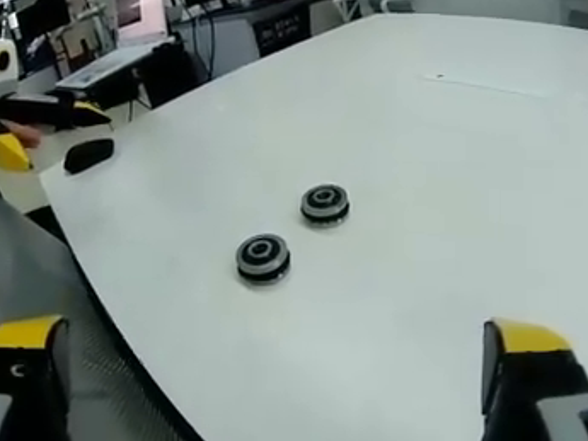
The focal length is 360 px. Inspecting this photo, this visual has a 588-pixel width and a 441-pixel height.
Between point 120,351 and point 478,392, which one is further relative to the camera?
point 120,351

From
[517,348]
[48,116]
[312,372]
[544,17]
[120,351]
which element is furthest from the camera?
[544,17]

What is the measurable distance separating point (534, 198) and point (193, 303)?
1.029 ft

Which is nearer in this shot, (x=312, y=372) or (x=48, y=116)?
(x=312, y=372)

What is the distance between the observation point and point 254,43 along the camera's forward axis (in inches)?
83.54

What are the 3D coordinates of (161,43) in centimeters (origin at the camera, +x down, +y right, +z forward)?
(-40.8, -31.1, 72.8)

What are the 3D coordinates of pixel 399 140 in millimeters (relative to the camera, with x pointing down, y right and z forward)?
(-91, 127, 409)

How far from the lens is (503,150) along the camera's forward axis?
0.350m

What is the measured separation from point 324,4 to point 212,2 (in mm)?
946

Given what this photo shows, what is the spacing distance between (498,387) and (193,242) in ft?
0.990

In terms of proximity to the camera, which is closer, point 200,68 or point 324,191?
point 324,191

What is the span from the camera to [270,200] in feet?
1.211

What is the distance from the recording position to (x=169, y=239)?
1.140 ft

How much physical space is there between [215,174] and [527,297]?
1.167 feet

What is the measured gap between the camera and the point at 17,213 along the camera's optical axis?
328 mm

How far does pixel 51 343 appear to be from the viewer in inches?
3.25

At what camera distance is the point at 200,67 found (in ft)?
8.183

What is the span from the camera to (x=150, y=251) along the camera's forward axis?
13.30 inches

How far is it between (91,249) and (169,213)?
100 mm

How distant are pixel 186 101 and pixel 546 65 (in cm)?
72.4

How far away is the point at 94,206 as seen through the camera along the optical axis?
1.389ft

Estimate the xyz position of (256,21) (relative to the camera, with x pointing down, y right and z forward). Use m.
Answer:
(-1.272, -0.229, 2.053)

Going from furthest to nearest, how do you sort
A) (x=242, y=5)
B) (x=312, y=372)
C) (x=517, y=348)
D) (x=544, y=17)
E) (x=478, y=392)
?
(x=242, y=5)
(x=544, y=17)
(x=312, y=372)
(x=478, y=392)
(x=517, y=348)
